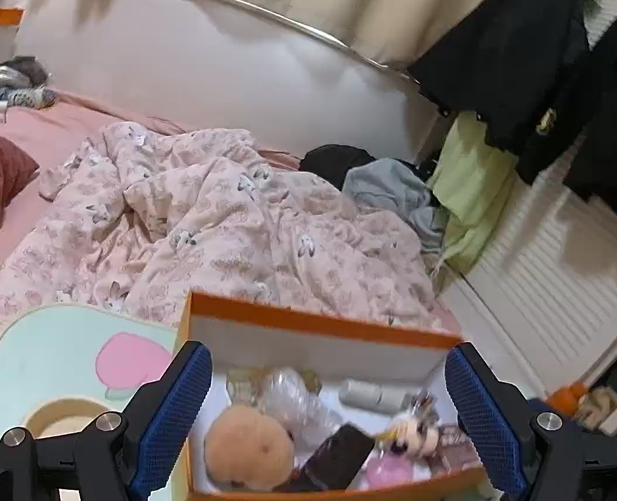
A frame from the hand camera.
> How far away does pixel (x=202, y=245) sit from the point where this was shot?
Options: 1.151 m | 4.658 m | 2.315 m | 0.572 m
0.572 m
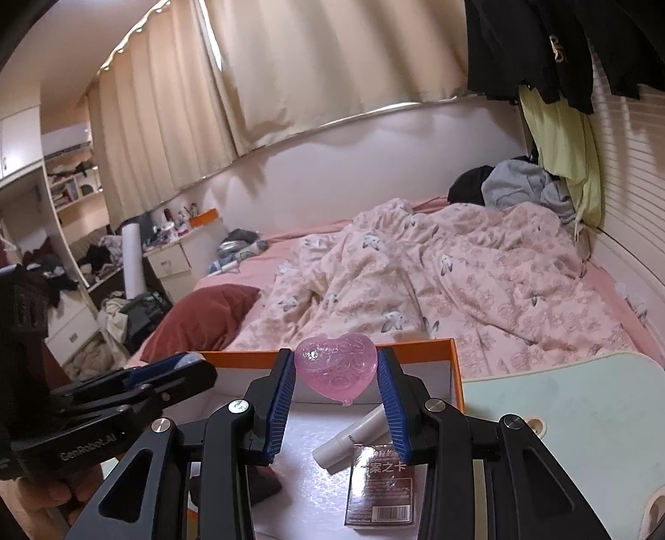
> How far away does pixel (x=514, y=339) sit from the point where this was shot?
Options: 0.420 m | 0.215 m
0.420 m
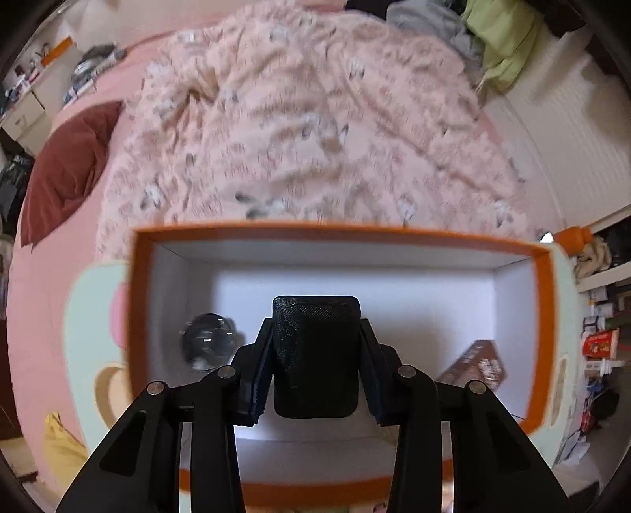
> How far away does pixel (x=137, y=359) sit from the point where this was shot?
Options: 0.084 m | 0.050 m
0.084 m
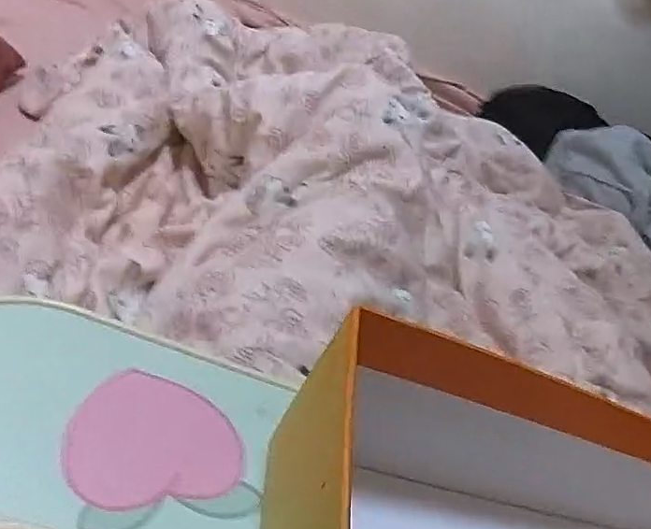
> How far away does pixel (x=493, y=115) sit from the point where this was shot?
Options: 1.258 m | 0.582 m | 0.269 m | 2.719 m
1.258 m
